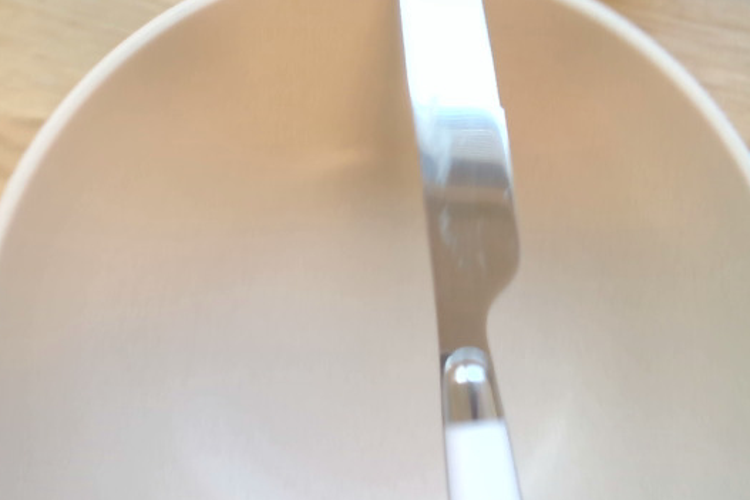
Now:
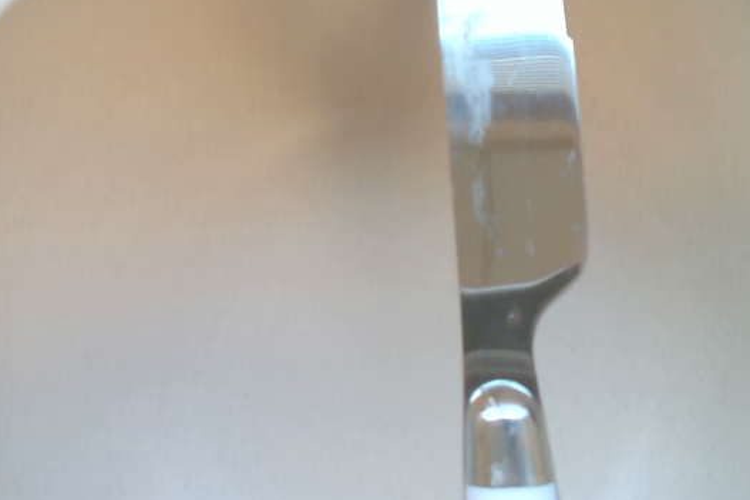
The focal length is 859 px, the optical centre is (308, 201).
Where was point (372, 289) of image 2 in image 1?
[359, 295]
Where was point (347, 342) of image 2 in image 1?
[338, 335]
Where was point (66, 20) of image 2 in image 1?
[156, 74]
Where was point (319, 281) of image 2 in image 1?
[318, 286]
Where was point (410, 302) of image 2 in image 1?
[389, 306]
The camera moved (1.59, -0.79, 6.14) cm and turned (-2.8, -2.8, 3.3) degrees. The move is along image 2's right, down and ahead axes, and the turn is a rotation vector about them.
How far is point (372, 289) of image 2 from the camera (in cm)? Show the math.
Same point in image 1: (359, 295)
Lens distortion: small
Corrected for the turn = (359, 295) rotated by (2.8, 2.8, -3.3) degrees = (405, 249)
Shift in y = 249 - 289 = -40 px
Pixels from centre = 249 - 201 = 48 px
Depth = (focal length × move down - pixels from centre × move ahead) / shift = (859 × (-0.79) - 48 × 6.14) / (-40) = (-678.61 - 294.72) / (-40) = -973.33 / (-40) = 24.3 cm
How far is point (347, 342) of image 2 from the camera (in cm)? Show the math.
Same point in image 1: (338, 335)
Lens distortion: small
Corrected for the turn = (338, 335) rotated by (2.8, 2.8, -3.3) degrees = (386, 290)
Shift in y = 290 - 342 = -52 px
Pixels from centre = 290 - 201 = 89 px
Depth = (focal length × move down - pixels from centre × move ahead) / shift = (859 × (-0.79) - 89 × 6.14) / (-52) = (-678.61 - 546.46) / (-52) = -1225.07 / (-52) = 23.6 cm
